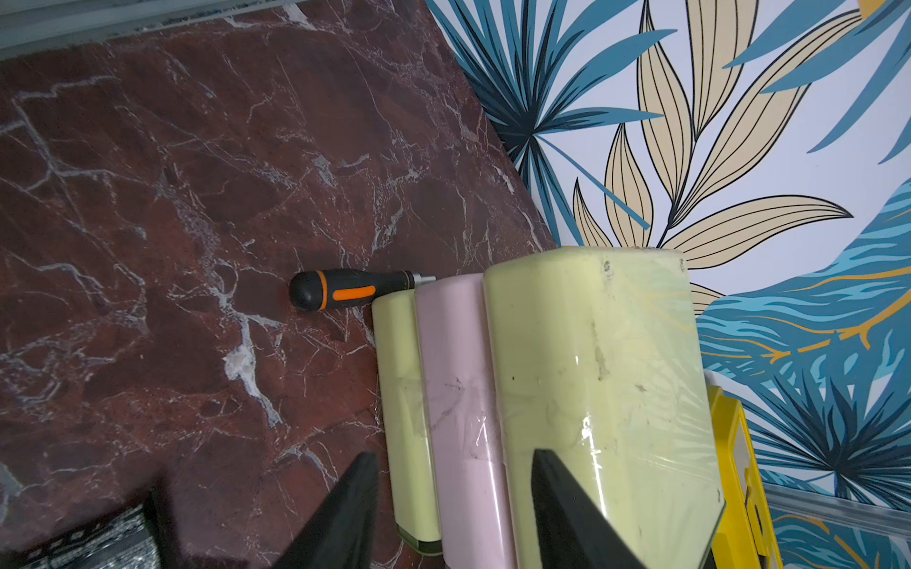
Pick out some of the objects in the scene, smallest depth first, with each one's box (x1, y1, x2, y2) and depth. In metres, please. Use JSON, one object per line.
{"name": "yellow plastic object", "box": [484, 247, 724, 569], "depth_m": 0.156}
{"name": "pink plastic container", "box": [415, 274, 516, 569], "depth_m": 0.209}
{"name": "yellow plastic object", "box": [372, 290, 442, 555], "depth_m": 0.262}
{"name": "black orange screwdriver", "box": [289, 268, 436, 312], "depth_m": 0.276}
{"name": "yellow plastic object", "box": [708, 386, 782, 569], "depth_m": 0.459}

